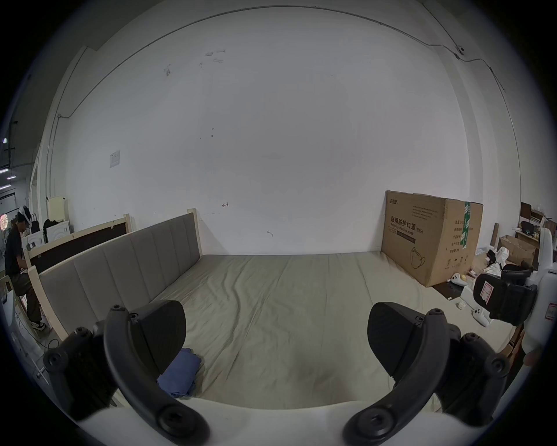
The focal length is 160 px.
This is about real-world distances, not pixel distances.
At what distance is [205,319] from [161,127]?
1.516 metres

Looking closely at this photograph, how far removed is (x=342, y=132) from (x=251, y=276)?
1159 mm

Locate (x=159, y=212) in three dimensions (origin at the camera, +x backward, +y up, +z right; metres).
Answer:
(-1.207, 0.099, -1.045)

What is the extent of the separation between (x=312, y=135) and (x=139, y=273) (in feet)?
4.374

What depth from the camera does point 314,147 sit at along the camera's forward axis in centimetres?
106.9

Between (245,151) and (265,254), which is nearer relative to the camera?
(245,151)

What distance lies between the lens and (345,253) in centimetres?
119.0

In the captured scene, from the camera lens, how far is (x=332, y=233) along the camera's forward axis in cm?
120.0

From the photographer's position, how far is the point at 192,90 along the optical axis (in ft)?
3.188

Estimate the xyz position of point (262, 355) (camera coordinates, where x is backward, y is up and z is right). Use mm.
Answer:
(-414, -418, -50)

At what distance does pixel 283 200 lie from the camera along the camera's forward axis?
1162 mm

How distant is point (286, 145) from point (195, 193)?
2.547 feet

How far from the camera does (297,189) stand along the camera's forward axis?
1140mm

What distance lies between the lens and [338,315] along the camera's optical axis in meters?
0.578

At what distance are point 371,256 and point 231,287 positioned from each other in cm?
99.9

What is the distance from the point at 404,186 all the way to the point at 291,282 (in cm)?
118.6

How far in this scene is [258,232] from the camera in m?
1.217

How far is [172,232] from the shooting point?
2.864 feet

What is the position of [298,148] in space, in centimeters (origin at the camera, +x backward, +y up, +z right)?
(-107.5, 53.0, 14.1)

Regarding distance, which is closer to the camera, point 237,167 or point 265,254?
point 237,167
